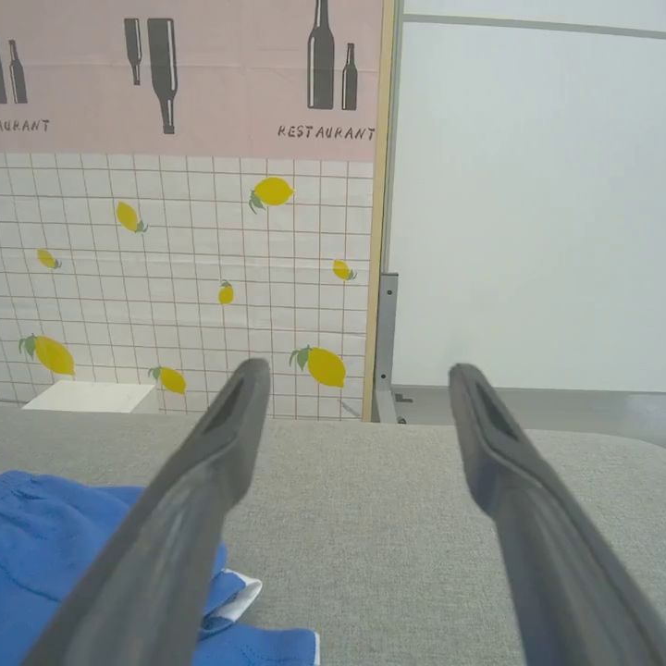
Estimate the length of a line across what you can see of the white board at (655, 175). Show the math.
Real size ≈ 77.7 cm
Opposite edges: (643, 391), (663, 40)
Size in the image = √((663 - 643)² + (391 - 40)²) = 352 px
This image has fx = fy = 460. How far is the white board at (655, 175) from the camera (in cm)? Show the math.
Distance from the camera = focal length · real size / size in the image = 460 · 77.7 / 352 = 101.5 cm
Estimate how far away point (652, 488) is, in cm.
38.2
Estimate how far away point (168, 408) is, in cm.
100.6
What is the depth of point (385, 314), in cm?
104.5
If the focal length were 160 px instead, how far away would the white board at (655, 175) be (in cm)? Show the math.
Distance from the camera = focal length · real size / size in the image = 160 · 77.7 / 352 = 35.3 cm
